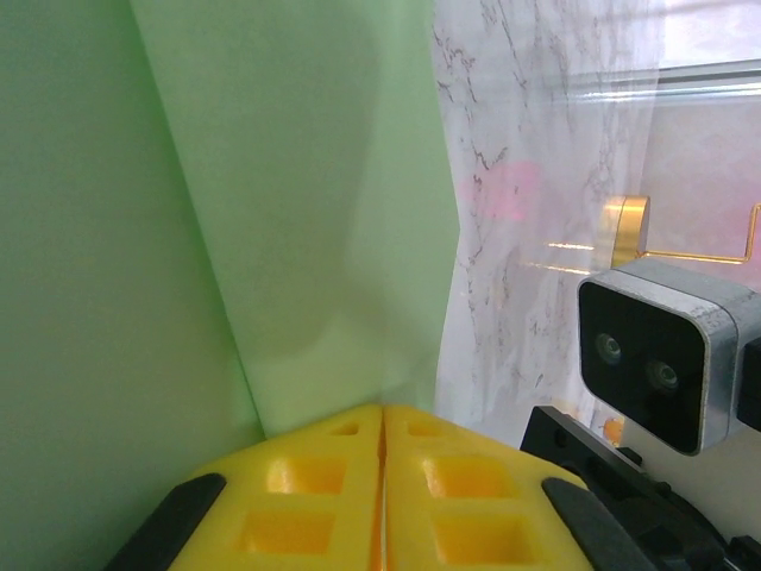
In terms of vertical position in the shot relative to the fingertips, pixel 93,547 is further down.
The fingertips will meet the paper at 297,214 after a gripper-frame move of 0.6 in left, 1.8 in up and 0.1 in forward.
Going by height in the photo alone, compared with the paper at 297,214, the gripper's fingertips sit lower.
